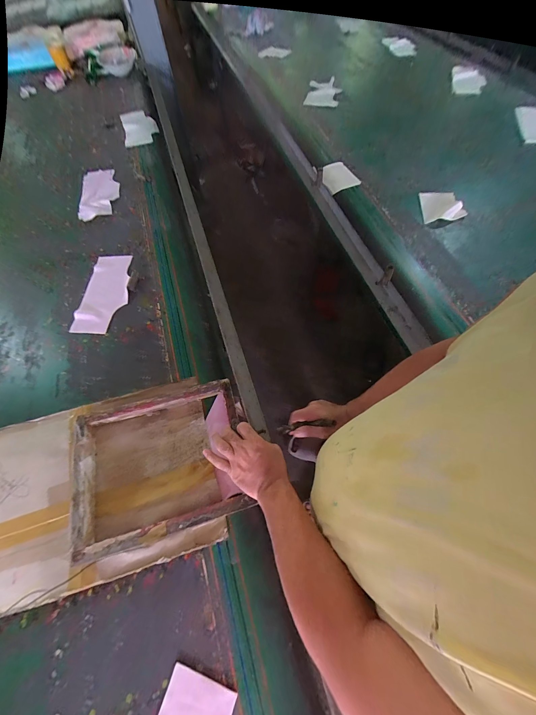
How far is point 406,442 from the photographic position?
292 millimetres

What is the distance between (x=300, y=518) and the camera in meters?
0.41

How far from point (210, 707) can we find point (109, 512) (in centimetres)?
34.0

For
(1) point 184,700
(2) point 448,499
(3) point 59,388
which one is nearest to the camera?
(2) point 448,499

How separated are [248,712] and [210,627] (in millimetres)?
117

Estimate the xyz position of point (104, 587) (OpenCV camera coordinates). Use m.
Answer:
(-0.296, 0.414, 0.485)

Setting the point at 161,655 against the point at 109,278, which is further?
the point at 109,278

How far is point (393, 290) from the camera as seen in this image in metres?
0.73

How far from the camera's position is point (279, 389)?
1.58 metres

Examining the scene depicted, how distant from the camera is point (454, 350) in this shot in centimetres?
32.1

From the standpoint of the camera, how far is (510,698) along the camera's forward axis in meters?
0.15

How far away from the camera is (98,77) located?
4.636 feet

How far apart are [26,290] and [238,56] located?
1.86 m

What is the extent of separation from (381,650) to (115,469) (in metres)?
0.53

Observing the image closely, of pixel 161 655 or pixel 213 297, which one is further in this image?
pixel 213 297

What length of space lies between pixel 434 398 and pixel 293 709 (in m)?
0.53

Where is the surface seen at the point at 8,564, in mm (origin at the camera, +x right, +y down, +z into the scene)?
(-481, 384, 498)

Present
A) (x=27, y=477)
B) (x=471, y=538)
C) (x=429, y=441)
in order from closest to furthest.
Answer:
(x=471, y=538)
(x=429, y=441)
(x=27, y=477)

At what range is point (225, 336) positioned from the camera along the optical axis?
2.333ft

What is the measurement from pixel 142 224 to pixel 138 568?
940mm

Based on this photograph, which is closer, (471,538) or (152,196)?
(471,538)

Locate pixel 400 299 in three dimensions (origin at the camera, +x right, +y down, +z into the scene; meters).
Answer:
(0.359, -0.158, 0.729)

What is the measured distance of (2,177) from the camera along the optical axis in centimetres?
101.7
